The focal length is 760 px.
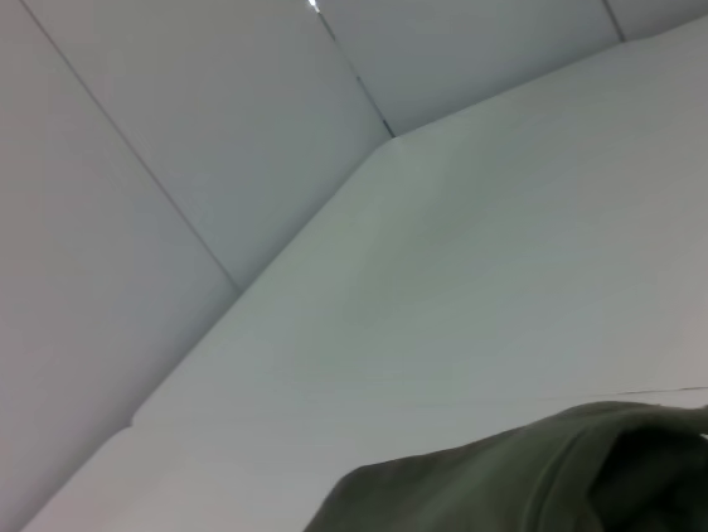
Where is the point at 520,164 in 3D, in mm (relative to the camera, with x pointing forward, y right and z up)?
(771, 168, 102)

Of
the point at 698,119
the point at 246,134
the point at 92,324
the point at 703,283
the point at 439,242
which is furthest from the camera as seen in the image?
the point at 246,134

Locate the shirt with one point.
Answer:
(537,489)

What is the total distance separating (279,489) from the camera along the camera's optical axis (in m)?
0.523

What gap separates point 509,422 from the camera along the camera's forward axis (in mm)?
436

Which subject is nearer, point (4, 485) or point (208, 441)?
point (208, 441)

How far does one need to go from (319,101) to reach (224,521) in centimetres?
71.7

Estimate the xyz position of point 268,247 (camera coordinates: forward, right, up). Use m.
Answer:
(1.030, -0.115, 0.025)

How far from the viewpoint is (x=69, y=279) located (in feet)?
2.713

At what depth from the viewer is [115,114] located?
883 mm

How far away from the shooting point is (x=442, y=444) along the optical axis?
1.494 feet

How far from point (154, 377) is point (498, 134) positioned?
0.491 meters

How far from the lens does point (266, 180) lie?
103.7cm

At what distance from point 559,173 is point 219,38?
51.8cm

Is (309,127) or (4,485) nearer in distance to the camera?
(4,485)

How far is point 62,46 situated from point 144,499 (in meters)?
0.505

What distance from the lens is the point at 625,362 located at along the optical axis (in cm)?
42.3

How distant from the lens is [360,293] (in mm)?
728
